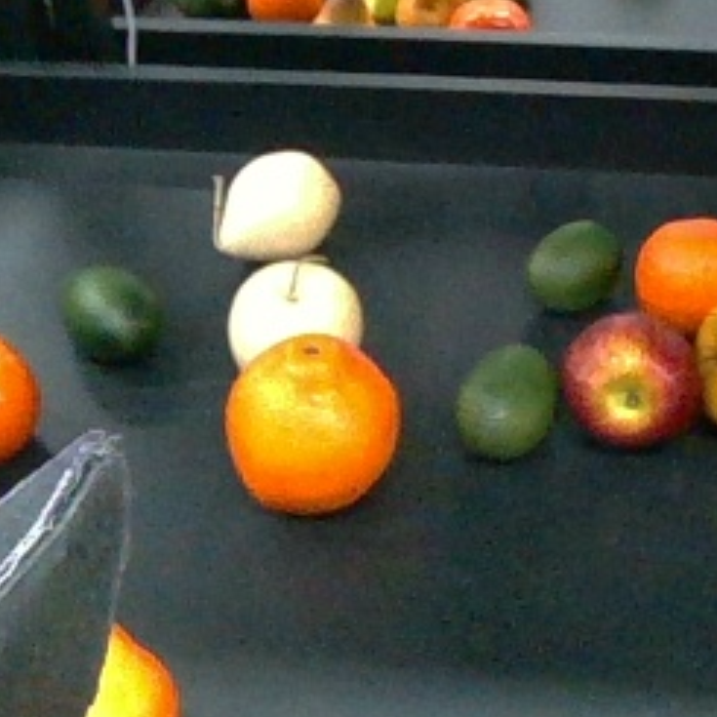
### How far is the red apple at x=630, y=376 from me, looking through this camera?
70.3 cm

### I'm curious how wide the red apple at x=630, y=376 is.
8.1 cm

